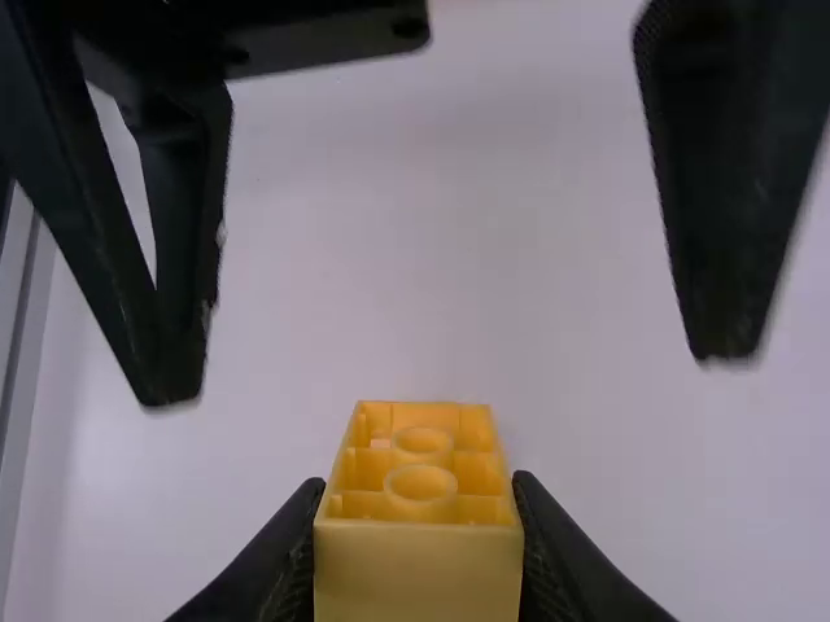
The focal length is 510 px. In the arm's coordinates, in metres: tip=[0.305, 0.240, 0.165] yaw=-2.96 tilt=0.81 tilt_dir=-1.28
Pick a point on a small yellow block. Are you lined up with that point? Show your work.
Small yellow block: pixel (419, 569)
Spot straight below the gripper: (420, 503)
Offset right in the image ≈ 0.001 m
Offset up in the image ≈ -0.009 m
Image right, in the arm's axes = (cos(yaw), sin(yaw)) = (cos(-2.96), sin(-2.96)) = (-0.984, -0.181)
Image up, in the arm's axes = (-sin(yaw), cos(yaw)) = (0.181, -0.984)
Move = offset right × image right + offset up × image up = 0.001 × (-0.984, -0.181) + (-0.009) × (0.181, -0.984) = (-0.003, 0.009) m
New position = tip + move = (0.305, 0.240) + (-0.003, 0.009) = (0.302, 0.249) m
Length of the move = √((-0.003)² + 0.009²) = 0.009 m
Lined up (within 0.02 m)? 0.009 < 0.02, so yes
